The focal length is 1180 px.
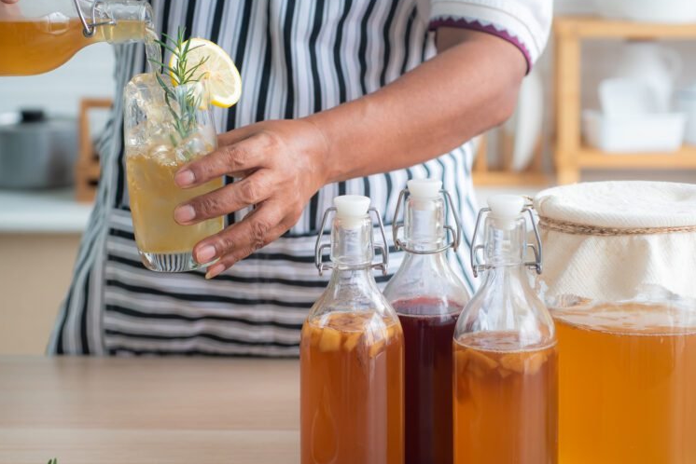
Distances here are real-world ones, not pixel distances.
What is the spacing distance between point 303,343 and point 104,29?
0.35 metres

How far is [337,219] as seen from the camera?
2.98 feet

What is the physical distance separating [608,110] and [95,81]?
128cm

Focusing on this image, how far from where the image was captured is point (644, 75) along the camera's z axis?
282 centimetres

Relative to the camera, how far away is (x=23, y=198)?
2665 millimetres

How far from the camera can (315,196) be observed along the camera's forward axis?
145cm

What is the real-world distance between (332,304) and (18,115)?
7.03ft

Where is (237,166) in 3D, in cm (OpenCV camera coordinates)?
(-9, -5, 99)

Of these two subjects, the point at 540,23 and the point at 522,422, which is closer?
the point at 522,422

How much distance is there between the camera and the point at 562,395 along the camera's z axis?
0.98 metres

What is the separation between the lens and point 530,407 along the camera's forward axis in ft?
2.95

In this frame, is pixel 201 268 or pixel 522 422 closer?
pixel 522 422

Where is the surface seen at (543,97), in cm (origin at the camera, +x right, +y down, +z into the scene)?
(50, -35, 304)

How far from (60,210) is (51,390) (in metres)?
1.32

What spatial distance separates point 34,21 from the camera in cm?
108

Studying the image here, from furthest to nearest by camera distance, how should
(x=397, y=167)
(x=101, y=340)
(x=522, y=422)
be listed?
(x=101, y=340)
(x=397, y=167)
(x=522, y=422)

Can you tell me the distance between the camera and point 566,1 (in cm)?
301

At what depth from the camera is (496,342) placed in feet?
2.93

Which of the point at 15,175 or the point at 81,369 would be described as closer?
the point at 81,369

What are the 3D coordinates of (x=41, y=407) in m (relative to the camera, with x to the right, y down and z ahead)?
(-0.33, 0.19, 1.25)

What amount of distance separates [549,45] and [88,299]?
1.82 m

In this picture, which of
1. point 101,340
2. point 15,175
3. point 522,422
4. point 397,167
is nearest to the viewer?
point 522,422

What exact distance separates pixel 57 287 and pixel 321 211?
129cm
